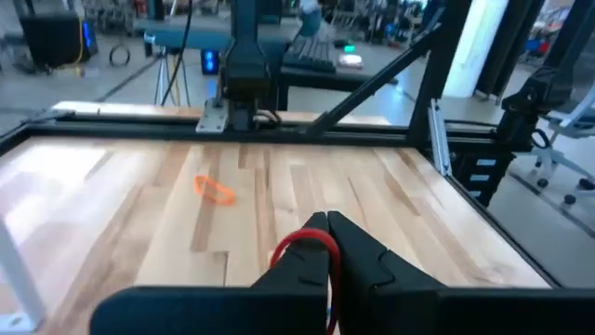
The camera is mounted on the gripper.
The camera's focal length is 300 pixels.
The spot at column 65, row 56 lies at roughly 3550 mm from the camera.
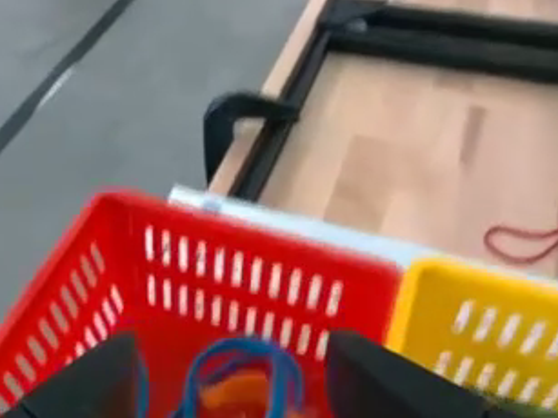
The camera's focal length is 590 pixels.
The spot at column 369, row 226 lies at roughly 467 mm from the camera.
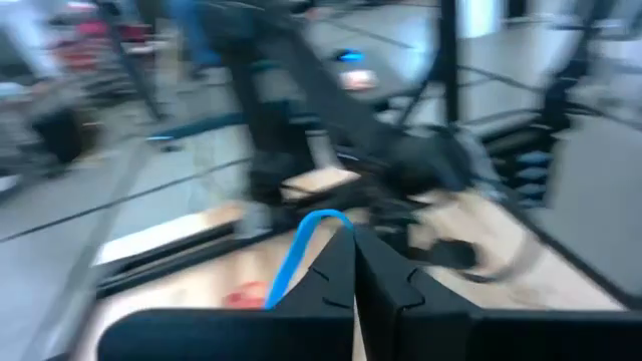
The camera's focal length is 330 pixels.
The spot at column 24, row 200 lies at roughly 3403 mm from the camera.
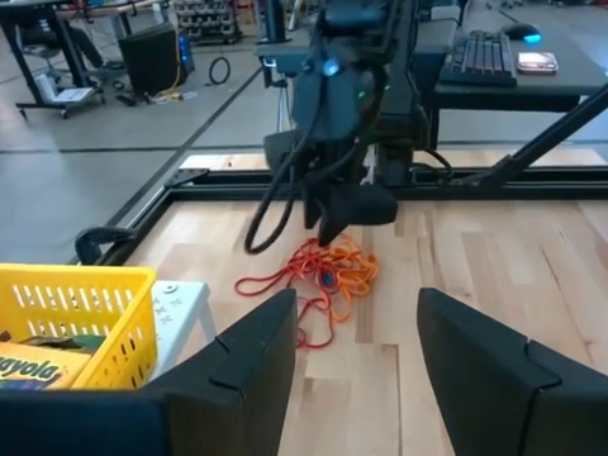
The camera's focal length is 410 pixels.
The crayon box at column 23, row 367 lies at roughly 199 mm from the camera.
